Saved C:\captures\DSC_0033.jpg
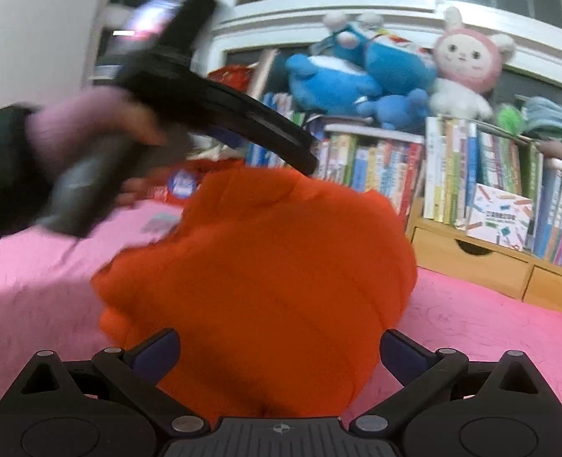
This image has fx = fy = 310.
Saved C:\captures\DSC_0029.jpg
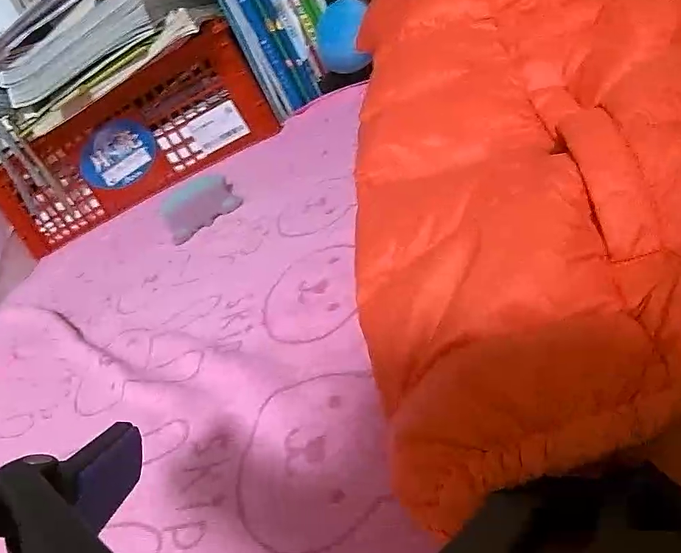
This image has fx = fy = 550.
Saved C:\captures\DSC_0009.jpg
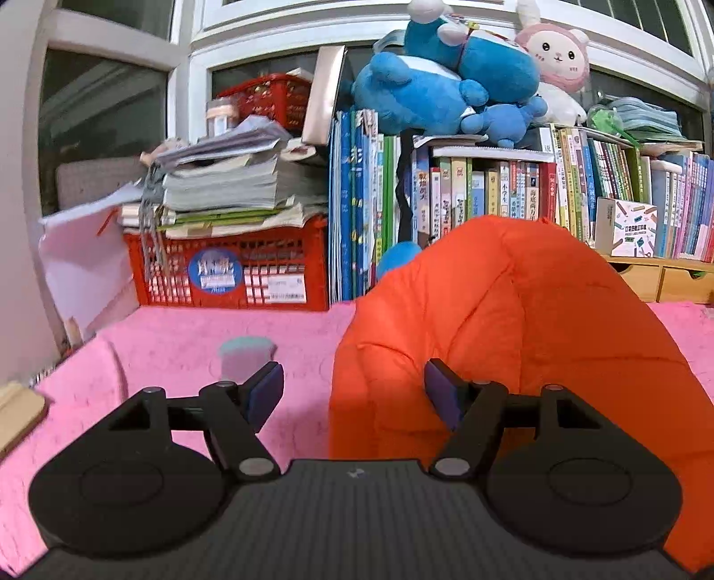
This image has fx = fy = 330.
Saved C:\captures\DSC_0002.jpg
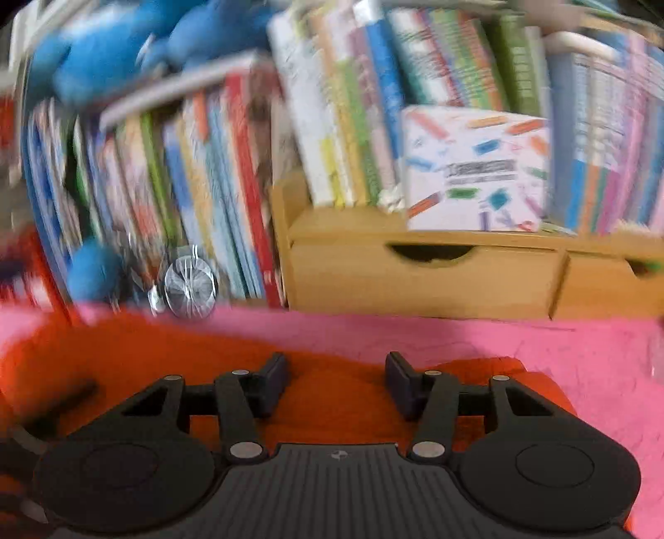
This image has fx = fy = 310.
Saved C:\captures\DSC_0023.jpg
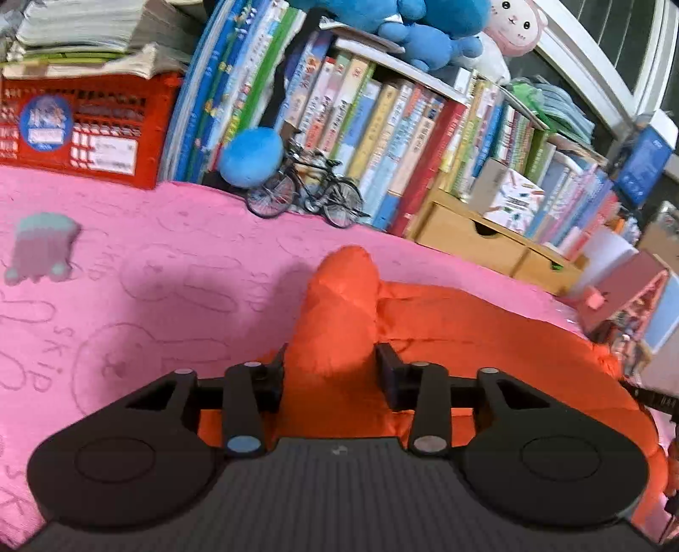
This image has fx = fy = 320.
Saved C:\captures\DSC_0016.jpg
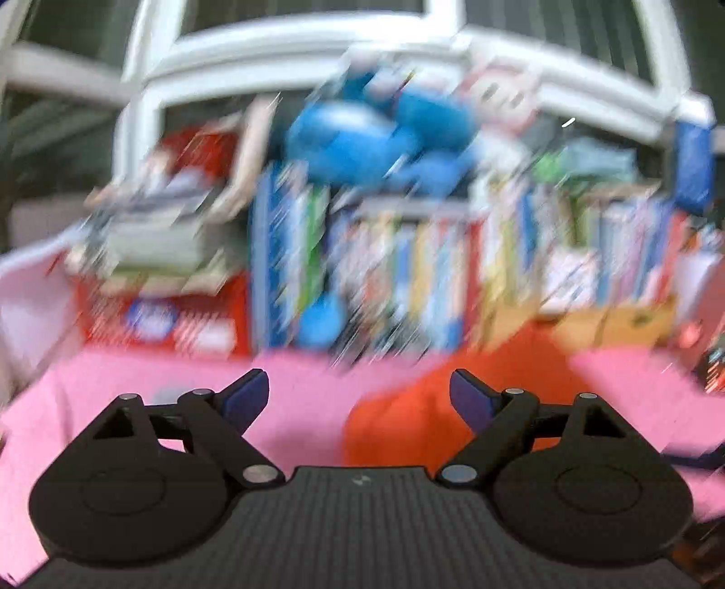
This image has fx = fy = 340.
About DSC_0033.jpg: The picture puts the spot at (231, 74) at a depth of 66.0 cm.
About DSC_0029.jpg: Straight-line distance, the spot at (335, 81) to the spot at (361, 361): 42.7 cm.
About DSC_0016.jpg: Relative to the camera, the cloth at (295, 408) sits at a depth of 38.8 cm.
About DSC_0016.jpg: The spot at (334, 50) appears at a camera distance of 54.1 cm.
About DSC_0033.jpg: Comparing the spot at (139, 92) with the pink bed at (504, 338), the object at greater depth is the pink bed at (504, 338).
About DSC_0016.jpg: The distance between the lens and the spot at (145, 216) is 41.2 cm.
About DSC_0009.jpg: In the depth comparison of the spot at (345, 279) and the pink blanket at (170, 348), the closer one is the pink blanket at (170, 348).
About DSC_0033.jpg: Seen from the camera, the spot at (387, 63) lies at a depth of 51.3 cm.
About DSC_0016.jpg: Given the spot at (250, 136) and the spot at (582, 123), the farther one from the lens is the spot at (582, 123).
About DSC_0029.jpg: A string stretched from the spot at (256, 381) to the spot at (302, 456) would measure 5.3 cm.
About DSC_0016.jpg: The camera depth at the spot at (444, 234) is 51.0 cm.
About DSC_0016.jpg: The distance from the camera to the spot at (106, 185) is 55.4 cm.
